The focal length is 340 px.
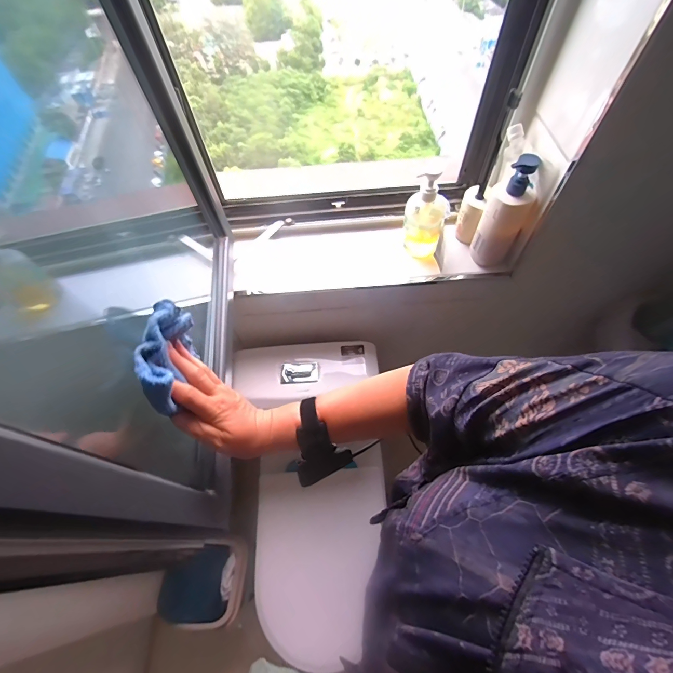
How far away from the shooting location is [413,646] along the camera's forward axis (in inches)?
9.50

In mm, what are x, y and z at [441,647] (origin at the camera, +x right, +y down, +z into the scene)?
(67, 200, 222)

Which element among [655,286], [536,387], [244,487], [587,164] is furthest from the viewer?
[244,487]

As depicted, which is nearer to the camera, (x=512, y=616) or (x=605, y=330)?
(x=512, y=616)

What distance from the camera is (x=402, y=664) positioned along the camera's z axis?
24.4 cm

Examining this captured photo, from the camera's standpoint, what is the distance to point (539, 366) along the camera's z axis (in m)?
0.263

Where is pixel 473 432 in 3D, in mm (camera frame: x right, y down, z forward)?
(118, 83, 297)

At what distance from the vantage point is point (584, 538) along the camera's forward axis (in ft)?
0.604

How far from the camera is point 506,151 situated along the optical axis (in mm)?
638

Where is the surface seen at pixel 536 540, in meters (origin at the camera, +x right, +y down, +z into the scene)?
(0.120, 0.122, 0.207)

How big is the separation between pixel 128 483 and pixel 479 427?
0.917 feet

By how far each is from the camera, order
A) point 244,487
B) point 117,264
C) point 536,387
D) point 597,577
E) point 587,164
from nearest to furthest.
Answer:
point 597,577
point 536,387
point 587,164
point 117,264
point 244,487

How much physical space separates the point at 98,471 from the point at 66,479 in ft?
0.092

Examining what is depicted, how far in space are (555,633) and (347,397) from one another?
0.265 m

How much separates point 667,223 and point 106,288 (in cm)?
109.1

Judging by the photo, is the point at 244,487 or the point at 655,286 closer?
the point at 655,286

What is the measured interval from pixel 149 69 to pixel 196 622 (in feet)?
3.929

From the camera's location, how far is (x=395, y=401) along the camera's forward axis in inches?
15.06

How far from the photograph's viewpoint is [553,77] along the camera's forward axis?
0.543 meters

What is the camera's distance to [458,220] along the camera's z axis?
29.17 inches

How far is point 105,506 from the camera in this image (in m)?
0.229

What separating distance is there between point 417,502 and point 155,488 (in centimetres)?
22.9
